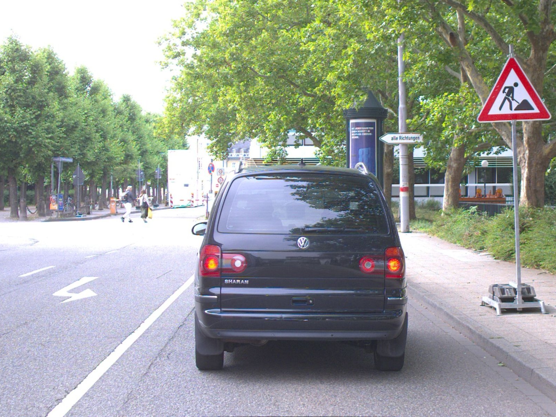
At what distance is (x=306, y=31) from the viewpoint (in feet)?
158

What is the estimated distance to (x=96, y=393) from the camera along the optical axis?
8820mm

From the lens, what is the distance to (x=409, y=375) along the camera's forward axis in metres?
9.29

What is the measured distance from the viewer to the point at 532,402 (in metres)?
8.69

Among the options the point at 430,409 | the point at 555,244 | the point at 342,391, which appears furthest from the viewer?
the point at 555,244

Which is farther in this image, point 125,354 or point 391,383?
point 125,354

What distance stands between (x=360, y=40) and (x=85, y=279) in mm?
21714

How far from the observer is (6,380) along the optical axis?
30.7 feet

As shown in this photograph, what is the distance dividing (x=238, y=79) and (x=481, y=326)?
33968 millimetres

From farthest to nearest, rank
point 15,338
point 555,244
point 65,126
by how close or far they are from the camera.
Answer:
point 65,126
point 555,244
point 15,338

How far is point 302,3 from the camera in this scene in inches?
1761

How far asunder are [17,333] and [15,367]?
2.46 metres

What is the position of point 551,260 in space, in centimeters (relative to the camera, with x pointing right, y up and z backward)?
(477, -90, -2072)

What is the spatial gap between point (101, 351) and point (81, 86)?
61.9 m

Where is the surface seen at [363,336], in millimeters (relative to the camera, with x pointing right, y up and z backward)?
(636, -940, -8825)

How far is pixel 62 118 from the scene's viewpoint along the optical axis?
65.0 m

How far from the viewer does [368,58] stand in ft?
128

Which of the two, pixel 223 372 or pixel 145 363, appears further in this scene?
pixel 145 363

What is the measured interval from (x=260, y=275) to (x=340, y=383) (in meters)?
1.25

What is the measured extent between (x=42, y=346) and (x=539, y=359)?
15.2ft

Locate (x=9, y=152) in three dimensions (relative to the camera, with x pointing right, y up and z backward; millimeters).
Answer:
(-14124, 2954, -62856)

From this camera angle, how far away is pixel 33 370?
9875mm
